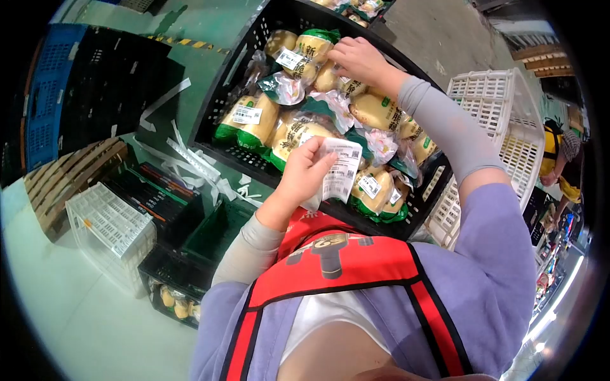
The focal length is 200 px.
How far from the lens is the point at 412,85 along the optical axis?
255 mm

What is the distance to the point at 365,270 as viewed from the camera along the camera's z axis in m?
0.206

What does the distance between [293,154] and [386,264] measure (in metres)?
0.208

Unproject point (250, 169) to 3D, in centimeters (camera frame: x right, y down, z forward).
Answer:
(-9.7, -3.8, 39.3)

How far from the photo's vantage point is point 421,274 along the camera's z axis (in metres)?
0.177

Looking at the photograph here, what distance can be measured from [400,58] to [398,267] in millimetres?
394

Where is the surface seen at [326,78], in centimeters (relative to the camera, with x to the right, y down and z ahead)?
(6.8, -25.2, 40.1)

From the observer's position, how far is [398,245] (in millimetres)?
236

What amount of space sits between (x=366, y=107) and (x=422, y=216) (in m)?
0.326

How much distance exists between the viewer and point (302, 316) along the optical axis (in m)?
0.189

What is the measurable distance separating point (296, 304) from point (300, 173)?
18.9 centimetres

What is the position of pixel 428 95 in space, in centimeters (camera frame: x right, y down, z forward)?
(21.8, -15.4, 24.4)

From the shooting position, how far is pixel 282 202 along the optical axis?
11.95 inches

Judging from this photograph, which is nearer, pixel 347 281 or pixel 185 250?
pixel 347 281

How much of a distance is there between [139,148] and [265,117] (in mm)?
1405

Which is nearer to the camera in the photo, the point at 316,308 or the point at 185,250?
the point at 316,308

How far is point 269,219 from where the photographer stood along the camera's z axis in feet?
1.001

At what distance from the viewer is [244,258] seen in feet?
1.004

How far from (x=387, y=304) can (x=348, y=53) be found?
1.333ft

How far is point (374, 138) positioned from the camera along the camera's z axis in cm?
41.6
